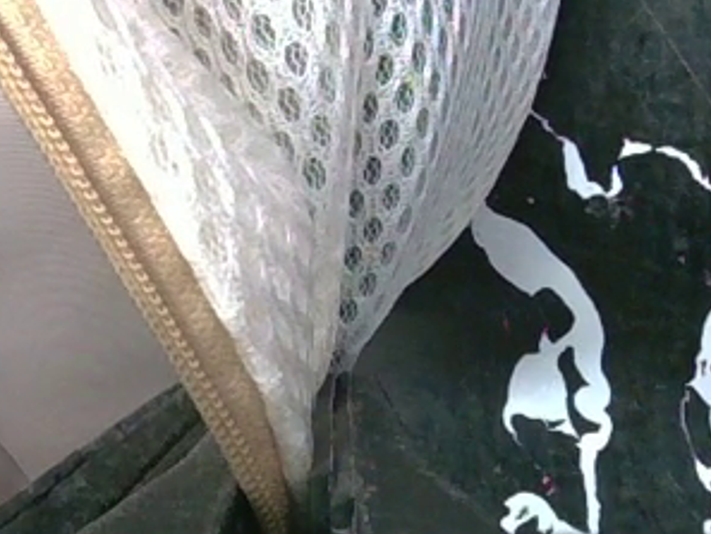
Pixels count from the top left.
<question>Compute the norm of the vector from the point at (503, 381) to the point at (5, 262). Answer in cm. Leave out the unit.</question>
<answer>9.6</answer>
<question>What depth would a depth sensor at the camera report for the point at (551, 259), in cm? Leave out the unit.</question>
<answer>18.9</answer>
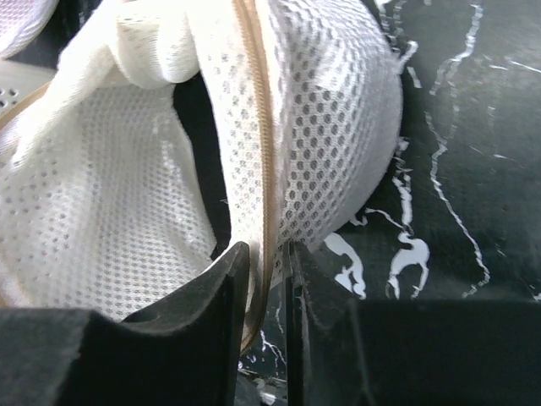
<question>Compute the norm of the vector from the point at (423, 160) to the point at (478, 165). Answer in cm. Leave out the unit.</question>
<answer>2.6</answer>
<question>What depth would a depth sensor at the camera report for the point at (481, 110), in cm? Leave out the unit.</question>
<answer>16.5</answer>
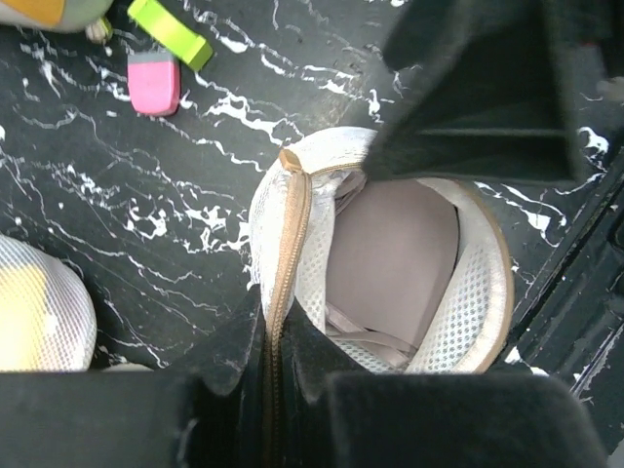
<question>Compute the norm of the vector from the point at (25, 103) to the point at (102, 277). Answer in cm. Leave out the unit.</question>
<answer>18.6</answer>
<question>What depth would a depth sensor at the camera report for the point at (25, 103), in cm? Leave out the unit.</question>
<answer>38.9</answer>
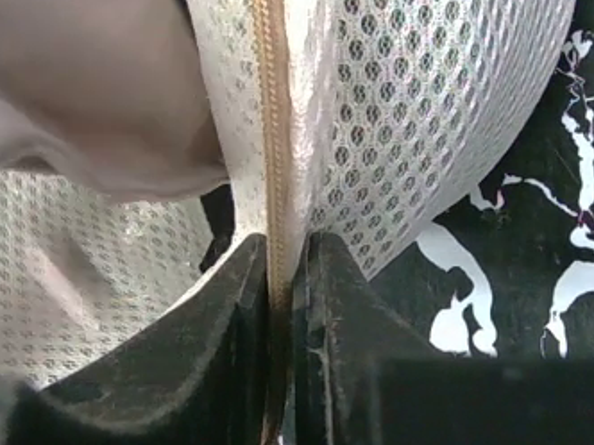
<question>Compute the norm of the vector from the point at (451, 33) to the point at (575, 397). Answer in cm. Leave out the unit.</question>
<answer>11.5</answer>
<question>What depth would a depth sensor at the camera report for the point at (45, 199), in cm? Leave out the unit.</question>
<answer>18.4</answer>
